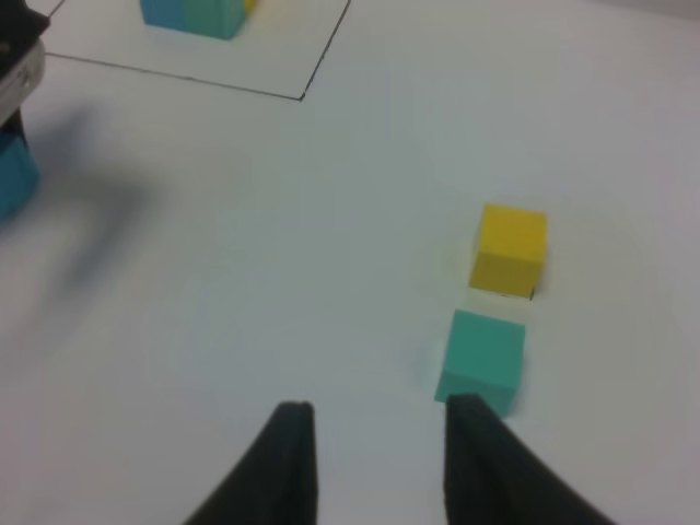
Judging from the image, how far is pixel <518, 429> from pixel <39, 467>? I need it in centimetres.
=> Somewhere around 25.8 centimetres.
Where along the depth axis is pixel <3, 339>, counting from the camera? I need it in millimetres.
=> Roughly 397 millimetres from the viewpoint.
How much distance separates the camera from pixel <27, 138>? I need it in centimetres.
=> Roughly 50.2 centimetres.
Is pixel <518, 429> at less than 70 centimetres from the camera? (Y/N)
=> Y
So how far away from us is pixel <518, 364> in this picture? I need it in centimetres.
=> About 35.9 centimetres from the camera.
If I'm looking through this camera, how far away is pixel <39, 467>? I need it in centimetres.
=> I'd say 35.1 centimetres.
